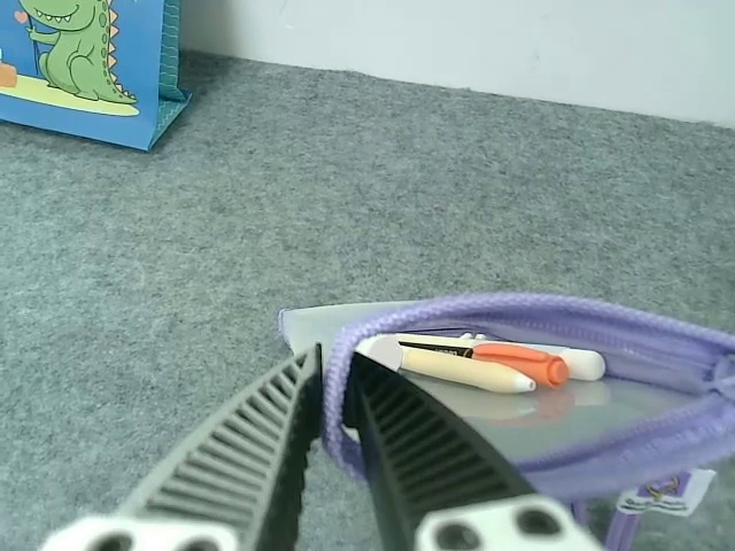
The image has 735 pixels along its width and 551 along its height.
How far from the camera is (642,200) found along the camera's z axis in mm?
405

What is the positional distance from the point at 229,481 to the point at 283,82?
1.461 feet

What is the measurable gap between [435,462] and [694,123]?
19.75 inches

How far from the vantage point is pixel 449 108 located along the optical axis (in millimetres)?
464

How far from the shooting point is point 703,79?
441mm

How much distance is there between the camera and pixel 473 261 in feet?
1.183

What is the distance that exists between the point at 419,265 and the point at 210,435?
0.268m

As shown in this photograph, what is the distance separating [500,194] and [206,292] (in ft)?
0.754

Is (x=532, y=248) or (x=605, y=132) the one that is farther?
(x=605, y=132)

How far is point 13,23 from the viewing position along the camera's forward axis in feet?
1.265

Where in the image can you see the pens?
[495,362]

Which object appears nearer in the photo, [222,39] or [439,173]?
[439,173]

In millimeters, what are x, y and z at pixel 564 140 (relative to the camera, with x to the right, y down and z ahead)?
(171, -116, 445)

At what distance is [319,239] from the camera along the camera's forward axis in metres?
0.366

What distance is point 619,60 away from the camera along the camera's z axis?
1.448 feet

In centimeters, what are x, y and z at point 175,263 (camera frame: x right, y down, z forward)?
(-12.7, -0.8, 34.8)

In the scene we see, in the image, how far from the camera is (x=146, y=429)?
0.280 meters
